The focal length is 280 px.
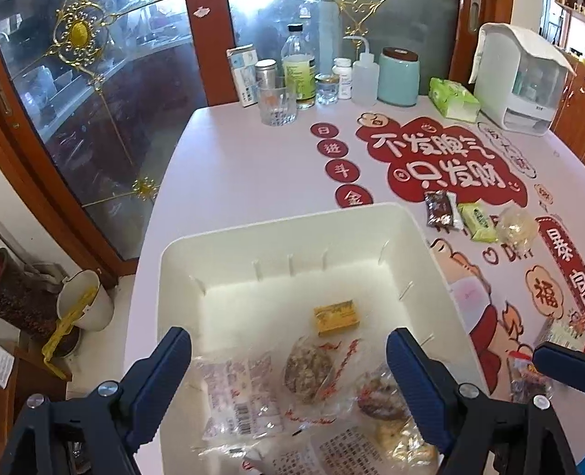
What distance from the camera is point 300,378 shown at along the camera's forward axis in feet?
0.736

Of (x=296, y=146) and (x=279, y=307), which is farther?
(x=296, y=146)

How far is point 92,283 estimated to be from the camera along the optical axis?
3.314ft

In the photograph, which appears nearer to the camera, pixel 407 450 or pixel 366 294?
pixel 407 450

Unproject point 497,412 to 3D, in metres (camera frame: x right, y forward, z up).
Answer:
(0.060, 0.054, -0.049)

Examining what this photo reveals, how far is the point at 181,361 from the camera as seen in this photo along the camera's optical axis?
9.6cm

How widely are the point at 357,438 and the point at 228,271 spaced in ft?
0.684

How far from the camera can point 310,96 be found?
0.582m

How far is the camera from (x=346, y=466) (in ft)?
0.507

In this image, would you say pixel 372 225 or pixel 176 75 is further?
pixel 176 75

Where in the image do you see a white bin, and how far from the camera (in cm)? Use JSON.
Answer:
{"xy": [405, 266], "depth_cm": 27.9}

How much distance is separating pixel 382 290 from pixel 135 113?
0.775 metres

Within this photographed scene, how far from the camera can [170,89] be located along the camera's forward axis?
0.638 meters

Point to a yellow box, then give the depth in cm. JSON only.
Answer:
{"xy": [336, 320], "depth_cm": 26.7}

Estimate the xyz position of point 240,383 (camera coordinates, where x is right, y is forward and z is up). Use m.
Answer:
(-0.043, 0.214, -0.123)

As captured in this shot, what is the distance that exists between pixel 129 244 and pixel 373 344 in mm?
1121

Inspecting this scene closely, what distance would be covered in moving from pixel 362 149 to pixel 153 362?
480 millimetres

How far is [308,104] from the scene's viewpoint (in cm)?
59.4

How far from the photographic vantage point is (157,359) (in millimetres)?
83
